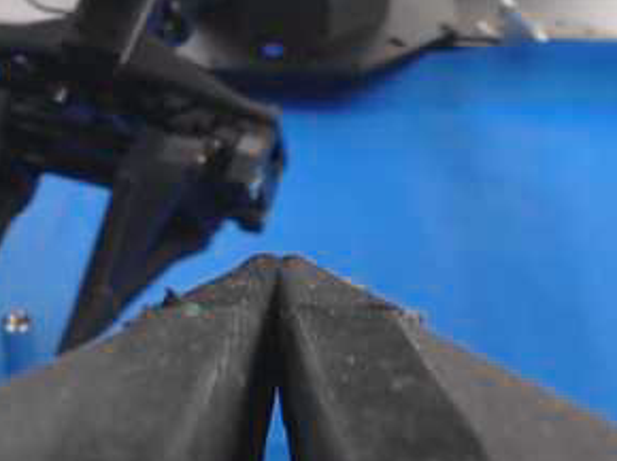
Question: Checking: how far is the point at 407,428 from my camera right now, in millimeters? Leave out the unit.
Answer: 71

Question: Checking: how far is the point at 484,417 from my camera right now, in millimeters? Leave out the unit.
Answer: 72

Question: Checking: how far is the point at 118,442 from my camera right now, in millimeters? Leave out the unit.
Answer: 67

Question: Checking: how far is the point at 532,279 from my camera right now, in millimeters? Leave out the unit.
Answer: 595

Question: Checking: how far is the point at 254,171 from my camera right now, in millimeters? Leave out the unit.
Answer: 453

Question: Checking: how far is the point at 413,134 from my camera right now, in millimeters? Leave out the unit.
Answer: 690

